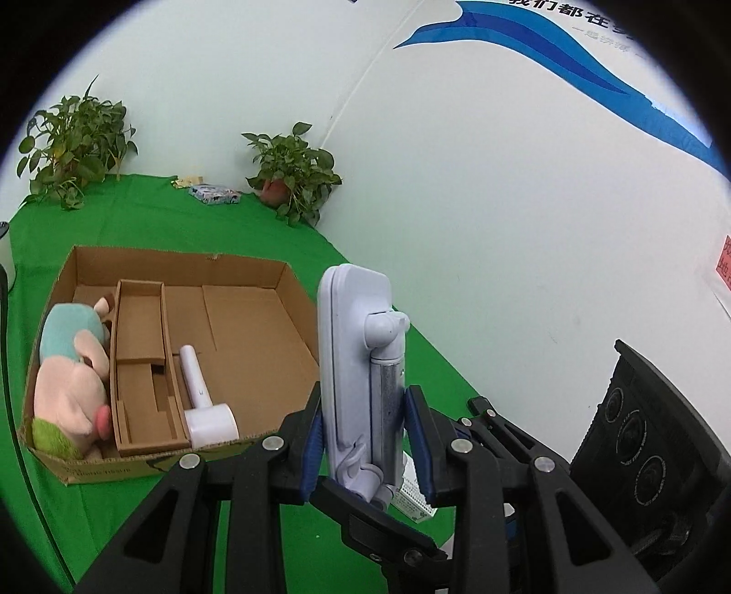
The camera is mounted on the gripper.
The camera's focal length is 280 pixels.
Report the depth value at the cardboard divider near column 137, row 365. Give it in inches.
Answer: 10.0 in from the camera.
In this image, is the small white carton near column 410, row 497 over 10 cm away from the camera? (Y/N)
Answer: Y.
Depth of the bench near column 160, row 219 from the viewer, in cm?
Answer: It's 60.1 cm away.
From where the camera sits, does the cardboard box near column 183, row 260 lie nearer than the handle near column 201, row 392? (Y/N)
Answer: N.
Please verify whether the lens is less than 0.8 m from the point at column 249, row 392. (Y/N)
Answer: Y.
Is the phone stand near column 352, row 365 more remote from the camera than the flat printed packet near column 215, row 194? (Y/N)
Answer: N.
